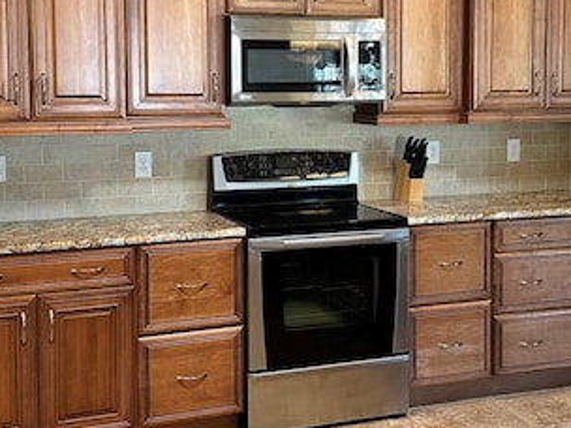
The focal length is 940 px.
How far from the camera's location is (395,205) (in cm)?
450

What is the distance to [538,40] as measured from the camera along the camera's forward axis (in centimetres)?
445

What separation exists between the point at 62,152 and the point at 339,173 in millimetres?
1283

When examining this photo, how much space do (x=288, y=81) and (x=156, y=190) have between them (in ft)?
2.58

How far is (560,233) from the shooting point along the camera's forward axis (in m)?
4.38

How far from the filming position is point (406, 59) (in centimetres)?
432

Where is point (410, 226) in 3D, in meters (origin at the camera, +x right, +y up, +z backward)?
(0.55, -0.05, -4.13)

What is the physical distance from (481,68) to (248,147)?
1.16 m

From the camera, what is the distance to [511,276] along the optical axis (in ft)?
14.2

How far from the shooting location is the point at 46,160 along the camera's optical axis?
4.12 meters

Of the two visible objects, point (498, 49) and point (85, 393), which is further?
point (498, 49)

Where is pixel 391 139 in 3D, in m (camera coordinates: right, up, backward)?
(0.53, 0.37, -4.70)

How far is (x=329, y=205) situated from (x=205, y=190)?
58 cm

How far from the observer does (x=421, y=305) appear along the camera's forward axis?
4212 mm

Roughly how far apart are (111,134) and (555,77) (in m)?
2.13

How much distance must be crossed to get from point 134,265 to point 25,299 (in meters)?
0.42

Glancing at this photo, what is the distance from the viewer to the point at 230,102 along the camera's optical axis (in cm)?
402

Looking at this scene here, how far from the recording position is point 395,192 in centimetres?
472

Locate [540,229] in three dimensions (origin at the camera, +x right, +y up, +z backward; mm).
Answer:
(1179, -73, -4340)
